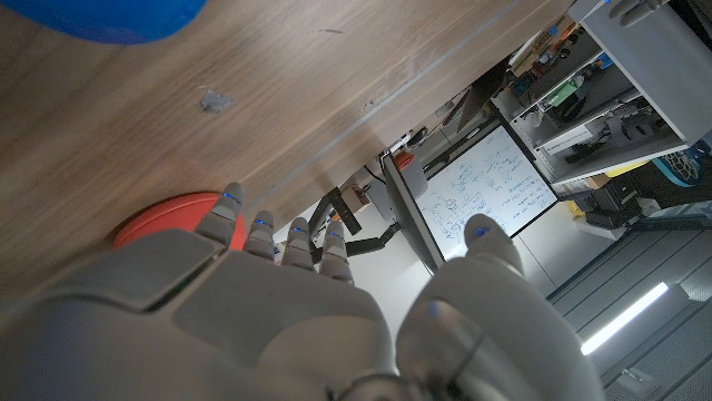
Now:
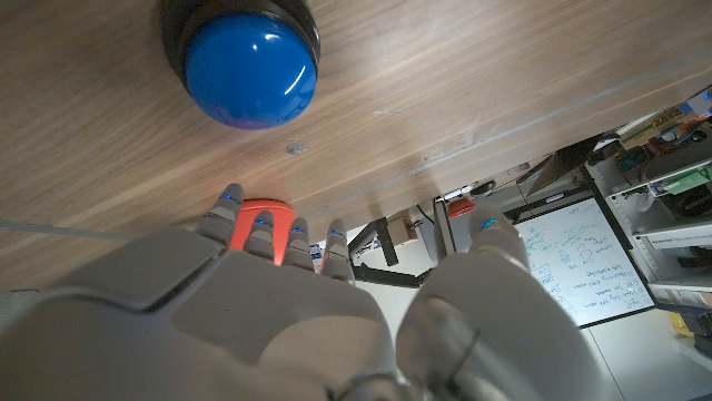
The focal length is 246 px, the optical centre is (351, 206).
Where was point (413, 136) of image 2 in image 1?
[357, 69]
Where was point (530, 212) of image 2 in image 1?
[456, 151]
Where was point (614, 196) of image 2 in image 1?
[515, 120]
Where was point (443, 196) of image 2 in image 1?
[388, 150]
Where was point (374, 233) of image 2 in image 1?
[329, 207]
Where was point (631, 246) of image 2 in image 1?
[534, 158]
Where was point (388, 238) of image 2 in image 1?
[346, 208]
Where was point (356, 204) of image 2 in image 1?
[303, 178]
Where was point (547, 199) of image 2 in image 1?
[468, 136]
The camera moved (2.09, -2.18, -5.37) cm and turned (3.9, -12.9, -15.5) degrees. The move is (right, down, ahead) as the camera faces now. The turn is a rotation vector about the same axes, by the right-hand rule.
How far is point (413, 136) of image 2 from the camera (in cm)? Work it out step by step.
Same point in image 1: (357, 69)
Lens distortion: small, but non-square pixels can throw off triangulation
Estimated depth ≈ 32.3 cm
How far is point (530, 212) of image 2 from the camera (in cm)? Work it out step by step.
Same point in image 1: (456, 151)
Lens distortion: small
Corrected for the turn = (456, 151) rotated by (-3.9, 12.9, 15.5) degrees = (538, 204)
Disparity in x = 538 − 530 = 8 px, too small to triangulate
Estimated depth ≈ 180.1 cm
